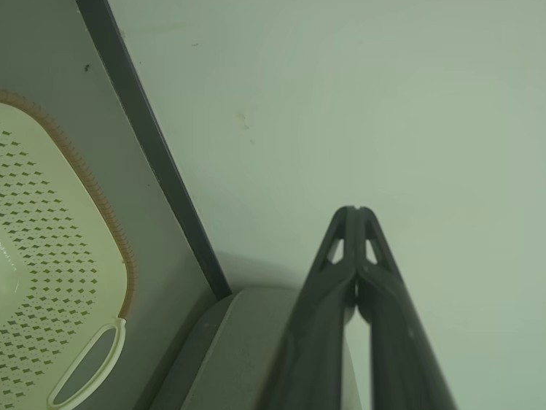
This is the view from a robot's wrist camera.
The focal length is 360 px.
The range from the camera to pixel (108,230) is 43.5 cm.
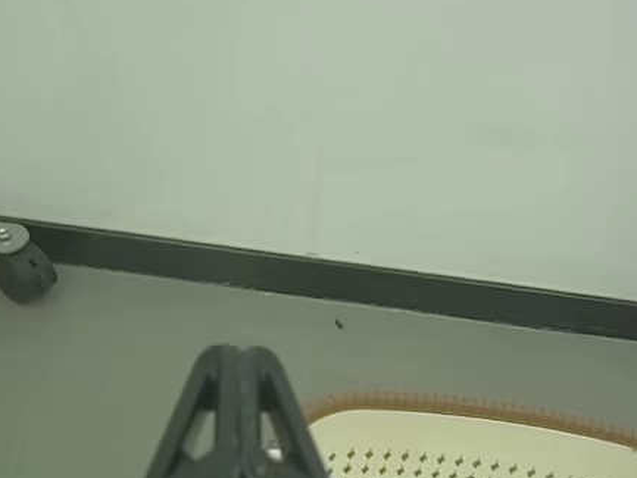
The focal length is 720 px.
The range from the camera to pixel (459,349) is 71.4 cm.
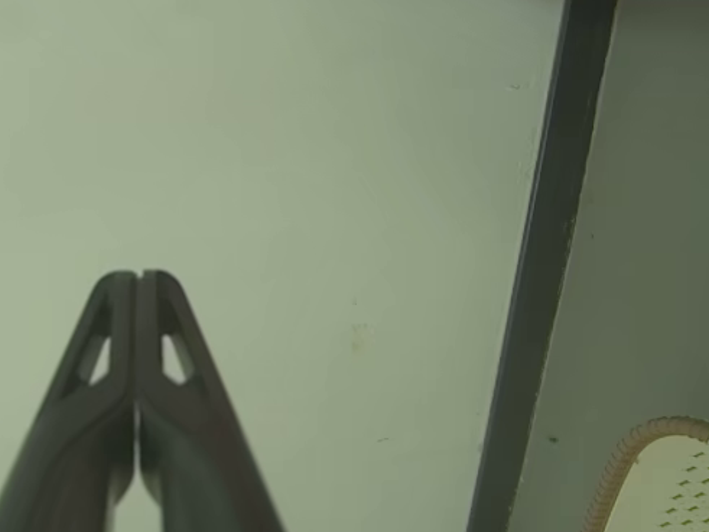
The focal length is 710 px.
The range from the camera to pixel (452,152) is 67.2 cm.
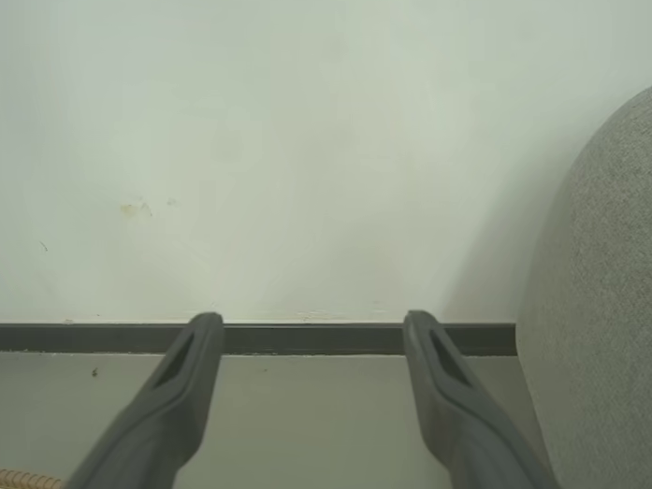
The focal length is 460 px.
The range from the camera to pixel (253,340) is 54.8 cm.
